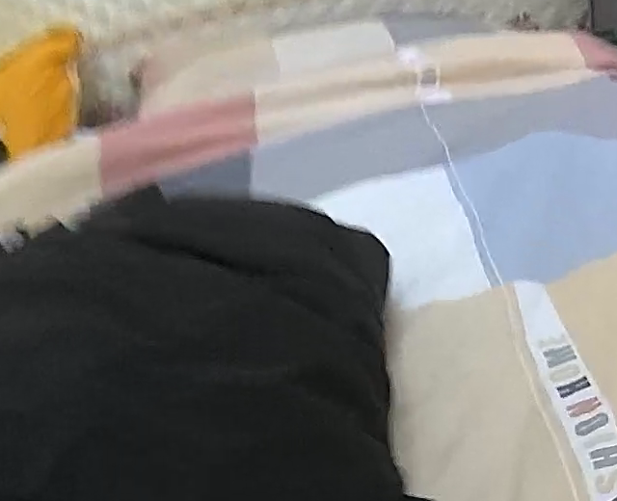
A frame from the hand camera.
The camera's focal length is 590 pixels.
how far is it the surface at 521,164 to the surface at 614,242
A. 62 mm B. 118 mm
B.
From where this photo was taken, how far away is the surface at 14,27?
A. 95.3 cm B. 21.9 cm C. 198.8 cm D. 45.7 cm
A.
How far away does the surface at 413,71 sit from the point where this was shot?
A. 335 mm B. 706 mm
B.
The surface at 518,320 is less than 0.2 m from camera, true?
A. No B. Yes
A.
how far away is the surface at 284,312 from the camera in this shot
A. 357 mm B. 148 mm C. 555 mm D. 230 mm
D.
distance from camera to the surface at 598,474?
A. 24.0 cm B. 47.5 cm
A.
